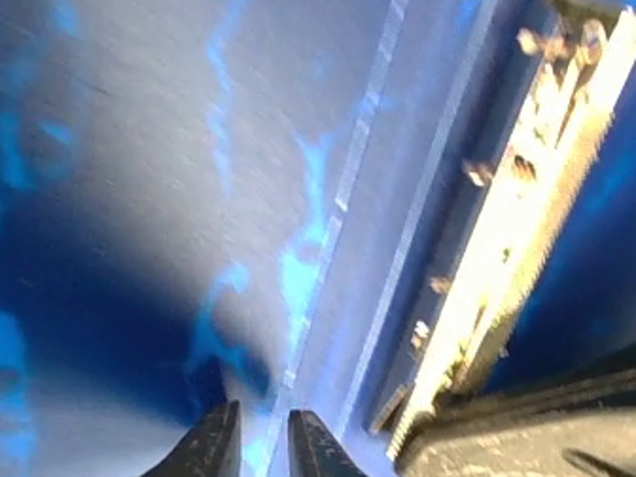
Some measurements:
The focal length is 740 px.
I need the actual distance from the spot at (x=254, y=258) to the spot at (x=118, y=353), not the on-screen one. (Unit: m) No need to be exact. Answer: 0.03 meters
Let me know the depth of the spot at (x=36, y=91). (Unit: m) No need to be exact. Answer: 0.10 meters
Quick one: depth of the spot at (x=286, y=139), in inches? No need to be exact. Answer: 5 inches
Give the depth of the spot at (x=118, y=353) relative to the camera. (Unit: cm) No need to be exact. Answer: 13 centimeters
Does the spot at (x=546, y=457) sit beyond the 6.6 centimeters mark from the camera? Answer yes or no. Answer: yes
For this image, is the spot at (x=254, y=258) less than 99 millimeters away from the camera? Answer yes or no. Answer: no
